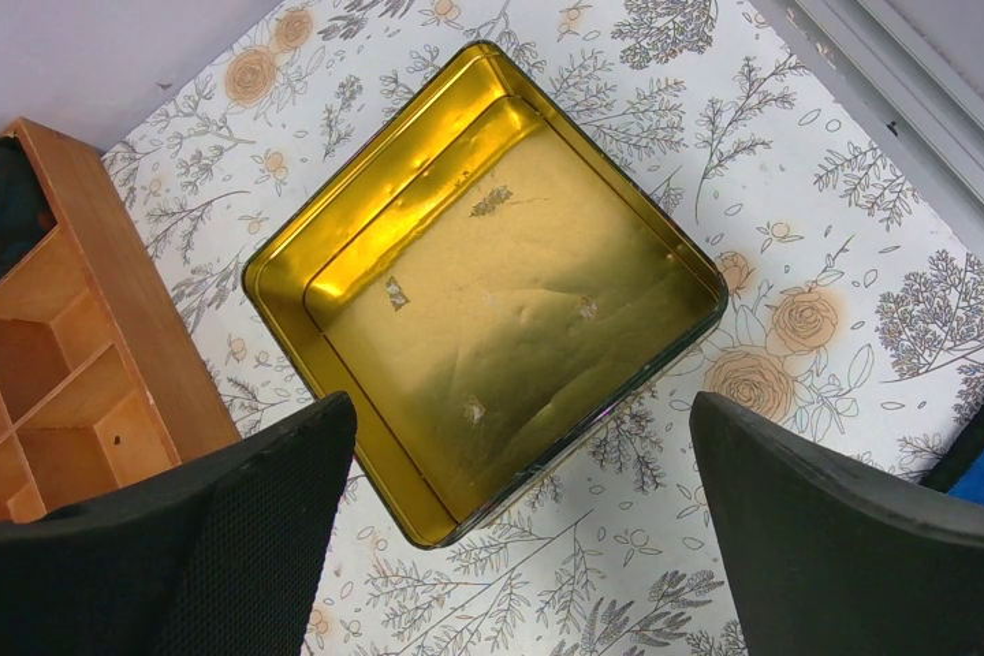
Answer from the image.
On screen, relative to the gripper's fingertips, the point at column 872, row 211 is higher.
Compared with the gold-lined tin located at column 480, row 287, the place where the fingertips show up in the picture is lower.
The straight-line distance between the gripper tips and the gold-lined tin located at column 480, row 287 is 16.7 cm.
